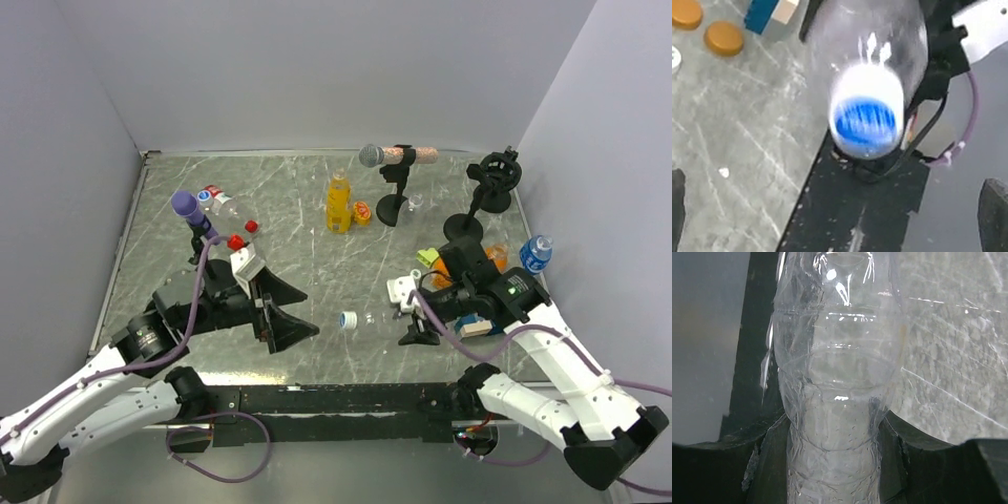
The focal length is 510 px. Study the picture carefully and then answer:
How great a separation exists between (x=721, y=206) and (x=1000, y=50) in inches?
20.52

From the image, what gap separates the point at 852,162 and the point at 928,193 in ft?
0.32

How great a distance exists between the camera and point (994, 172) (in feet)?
2.06

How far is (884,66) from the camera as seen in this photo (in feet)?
0.68

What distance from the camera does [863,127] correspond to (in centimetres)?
19.6

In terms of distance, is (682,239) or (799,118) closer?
(682,239)

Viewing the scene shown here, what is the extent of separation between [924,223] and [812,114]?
0.17 m

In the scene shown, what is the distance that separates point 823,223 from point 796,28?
0.797 ft

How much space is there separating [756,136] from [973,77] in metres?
0.35

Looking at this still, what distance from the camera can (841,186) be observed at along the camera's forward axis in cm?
51.4

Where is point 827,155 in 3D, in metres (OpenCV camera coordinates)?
(-0.013, 0.031, 0.527)

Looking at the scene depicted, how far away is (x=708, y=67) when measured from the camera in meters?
0.52

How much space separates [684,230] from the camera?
0.42 metres

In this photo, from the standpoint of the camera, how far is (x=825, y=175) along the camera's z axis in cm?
51.3

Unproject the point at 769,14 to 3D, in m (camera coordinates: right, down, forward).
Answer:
(-0.076, -0.120, 0.549)

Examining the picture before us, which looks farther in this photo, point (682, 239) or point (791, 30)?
point (791, 30)

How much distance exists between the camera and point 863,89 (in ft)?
0.63

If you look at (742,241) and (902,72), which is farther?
(742,241)

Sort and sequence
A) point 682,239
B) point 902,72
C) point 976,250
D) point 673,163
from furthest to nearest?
point 976,250 > point 673,163 > point 682,239 > point 902,72

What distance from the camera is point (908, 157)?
1.868 ft

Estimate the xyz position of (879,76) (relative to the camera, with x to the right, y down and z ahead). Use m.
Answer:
(0.015, -0.019, 0.198)

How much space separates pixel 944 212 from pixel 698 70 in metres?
0.30

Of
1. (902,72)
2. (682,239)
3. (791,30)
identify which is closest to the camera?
(902,72)
